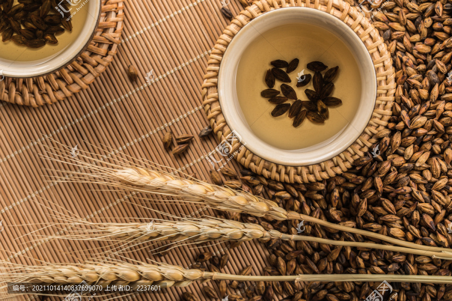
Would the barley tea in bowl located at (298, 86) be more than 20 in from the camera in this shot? no
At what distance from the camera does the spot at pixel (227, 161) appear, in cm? 24.2 cm
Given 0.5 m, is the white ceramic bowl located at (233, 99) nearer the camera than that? yes
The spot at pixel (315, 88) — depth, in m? 0.232 m
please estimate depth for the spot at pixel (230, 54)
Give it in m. 0.216 m
